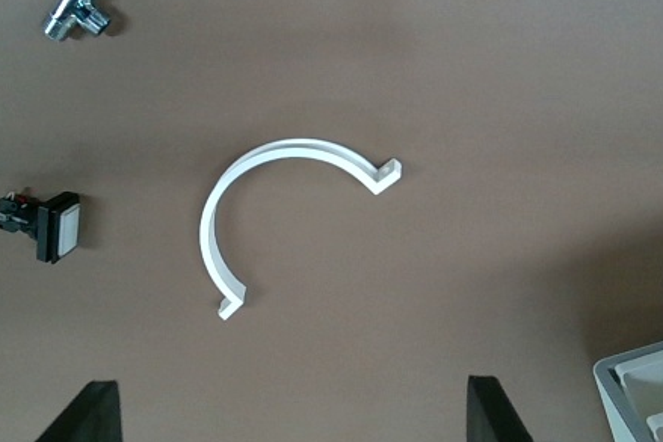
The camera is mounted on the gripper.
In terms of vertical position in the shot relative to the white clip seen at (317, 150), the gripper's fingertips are further down.
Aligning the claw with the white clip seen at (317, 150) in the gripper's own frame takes 0.3 cm left and 5.1 cm up.
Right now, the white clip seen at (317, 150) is 29.5 cm from the gripper tips.
